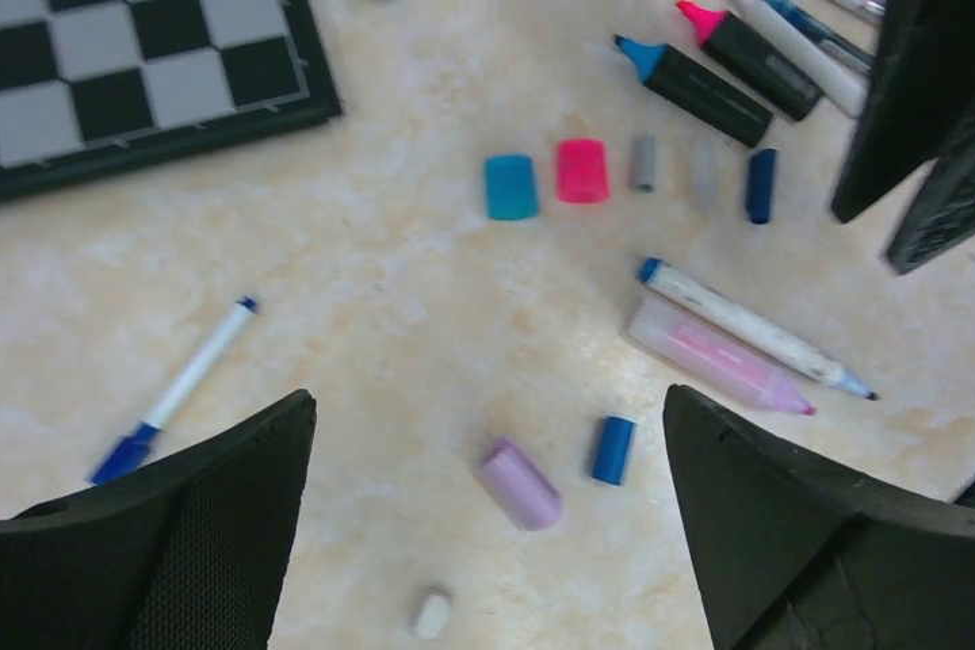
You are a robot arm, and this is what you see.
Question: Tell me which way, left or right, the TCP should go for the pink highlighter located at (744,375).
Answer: right

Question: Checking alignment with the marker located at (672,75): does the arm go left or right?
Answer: right

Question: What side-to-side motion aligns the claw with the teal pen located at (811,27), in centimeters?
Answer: right by 18.8 cm

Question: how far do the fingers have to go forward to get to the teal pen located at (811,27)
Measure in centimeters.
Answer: about 27.4 cm

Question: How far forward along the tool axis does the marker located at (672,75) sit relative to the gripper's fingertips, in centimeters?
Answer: about 22.7 cm

